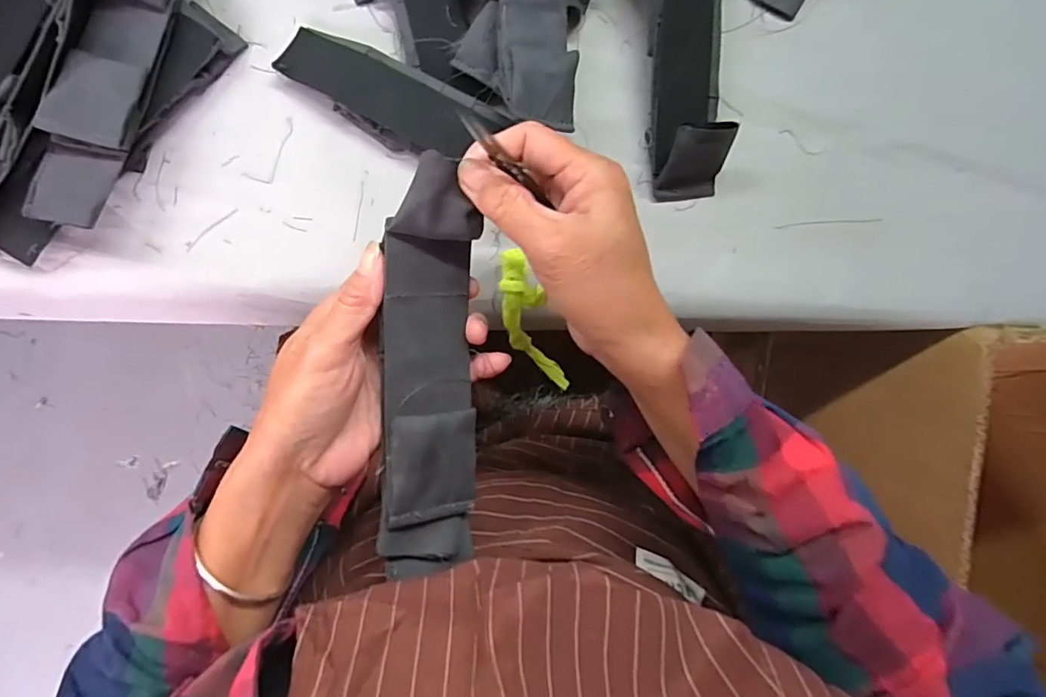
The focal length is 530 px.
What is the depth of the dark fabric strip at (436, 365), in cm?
26.4
